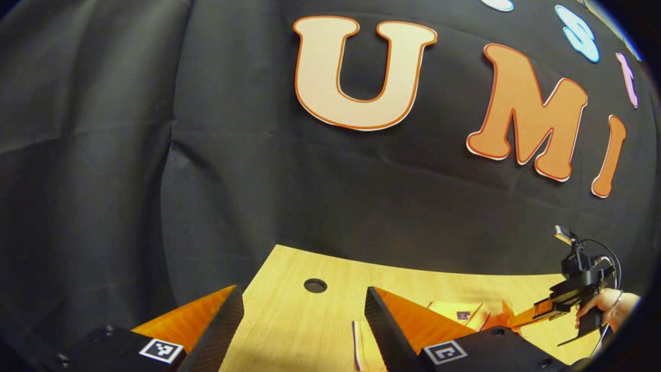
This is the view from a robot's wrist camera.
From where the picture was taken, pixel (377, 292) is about 135 mm away.
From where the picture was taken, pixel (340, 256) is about 673 mm away.
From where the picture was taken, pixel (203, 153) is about 513 mm away.
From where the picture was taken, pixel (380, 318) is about 114 mm away.
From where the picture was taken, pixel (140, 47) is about 305 mm away.
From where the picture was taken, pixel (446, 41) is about 412 mm away.
